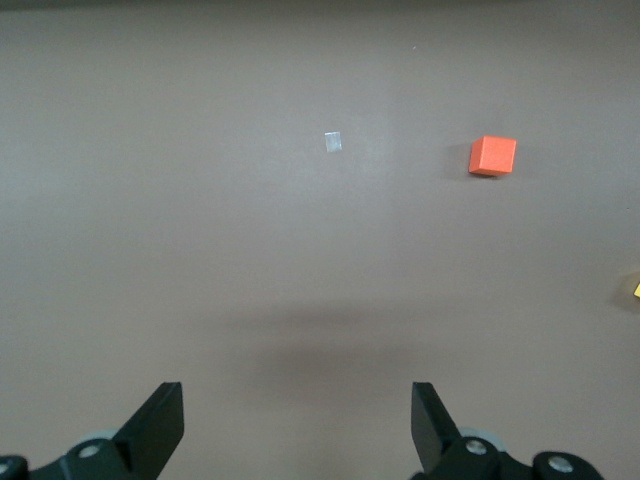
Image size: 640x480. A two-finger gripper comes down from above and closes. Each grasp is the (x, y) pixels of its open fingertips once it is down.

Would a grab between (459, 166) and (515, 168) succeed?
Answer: Yes

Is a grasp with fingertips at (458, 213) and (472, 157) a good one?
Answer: No

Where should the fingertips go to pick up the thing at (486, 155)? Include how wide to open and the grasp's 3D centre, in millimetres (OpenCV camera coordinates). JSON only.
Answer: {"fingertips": [[487, 184], [501, 133]], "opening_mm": 82, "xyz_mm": [268, -133, 603]}

